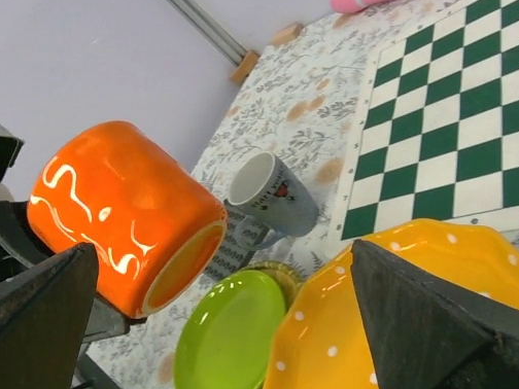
- Which sideways error, left or right from the camera's view, does the gripper have when the cup is the reference?
- Right
- Splitting the image down the middle, would the right piece hold more or less of the cup than the left piece?
- Less
